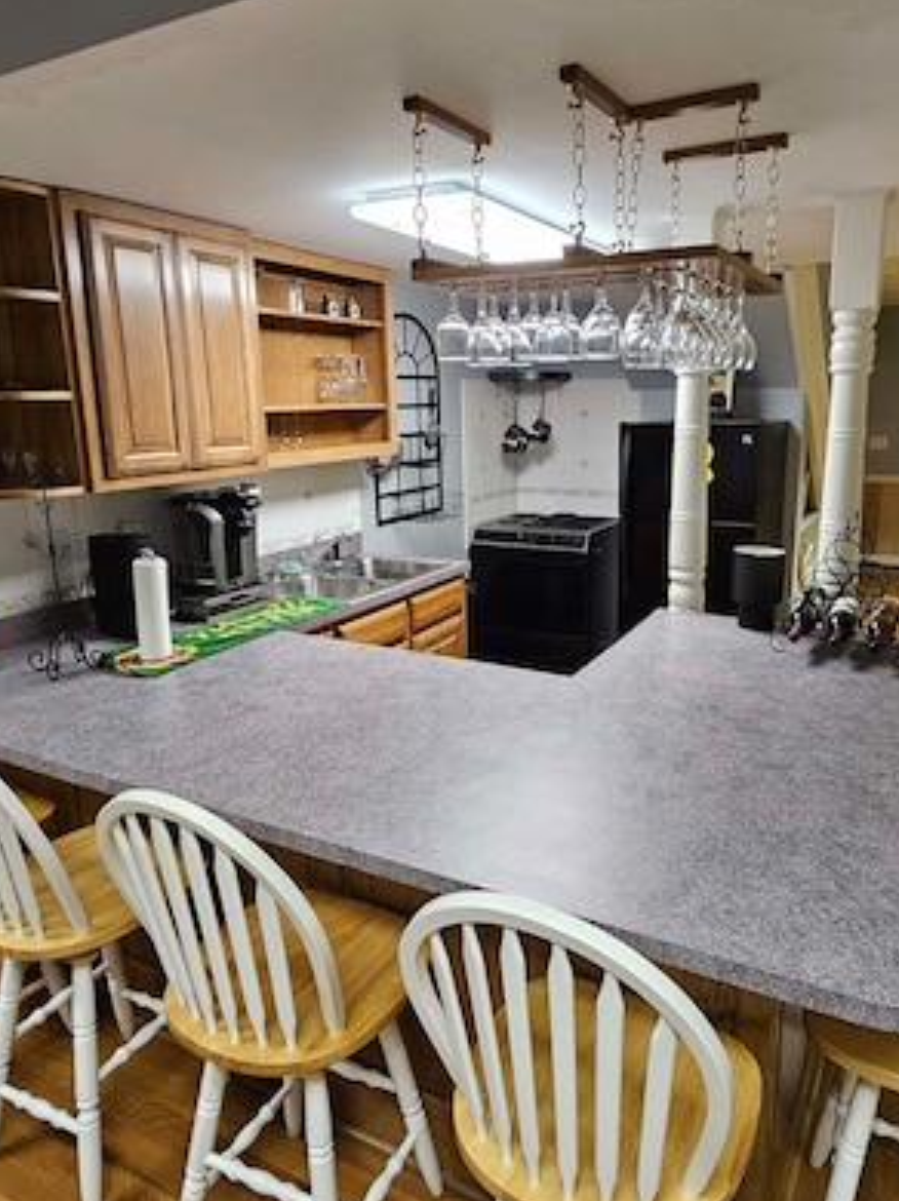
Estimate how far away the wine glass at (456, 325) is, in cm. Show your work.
Edge pixels: (456, 288), (453, 361)
Real span: about 18.9 cm
Span in the image = sqrt((456 - 453)^2 + (361 - 288)^2) = 73 px
Focal length: about 820 px
Depth = focal length * real span / span in the image = 820 * 18.9 / 73 = 212.3 cm
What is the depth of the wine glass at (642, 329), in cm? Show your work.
Edge pixels: (647, 279), (653, 368)
Real span: about 22.7 cm
Span in the image = sqrt((653 - 647)^2 + (368 - 279)^2) = 89 px
Depth = focal length * real span / span in the image = 820 * 22.7 / 89 = 209.1 cm
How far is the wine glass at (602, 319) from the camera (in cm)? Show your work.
Edge pixels: (602, 286), (596, 361)
Real span: about 19.2 cm
Span in the image = sqrt((602 - 596)^2 + (361 - 286)^2) = 75 px
Depth = focal length * real span / span in the image = 820 * 19.2 / 75 = 209.9 cm
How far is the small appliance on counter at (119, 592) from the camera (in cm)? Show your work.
Edge pixels: (121, 531), (103, 636)
Real span: about 32.5 cm
Span in the image = sqrt((121 - 103)^2 + (636 - 531)^2) = 107 px
Depth = focal length * real span / span in the image = 820 * 32.5 / 107 = 249.1 cm
